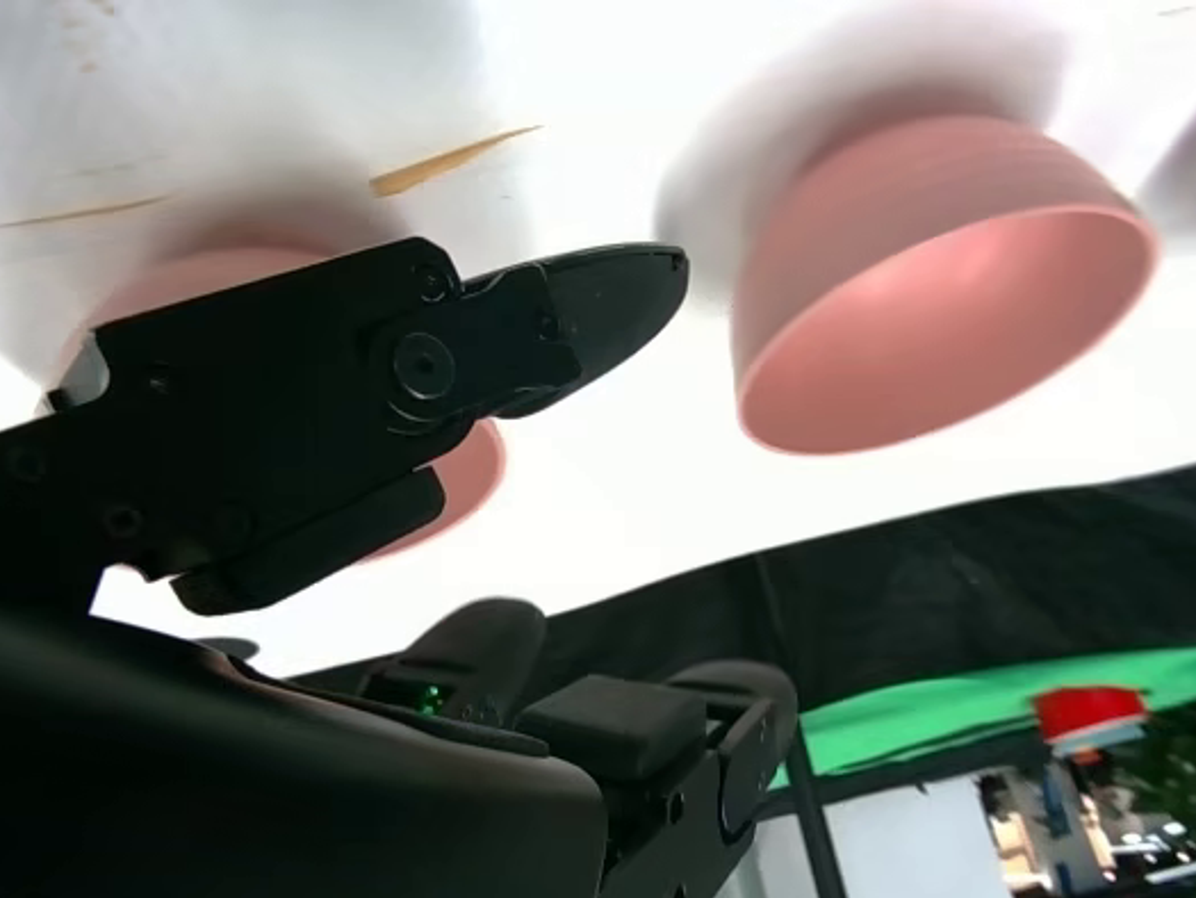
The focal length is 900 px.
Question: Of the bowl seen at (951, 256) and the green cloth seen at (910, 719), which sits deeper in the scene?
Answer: The green cloth.

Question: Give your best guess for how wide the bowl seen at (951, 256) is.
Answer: 11 cm.

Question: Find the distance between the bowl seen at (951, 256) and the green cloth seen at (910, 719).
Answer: 60 cm.

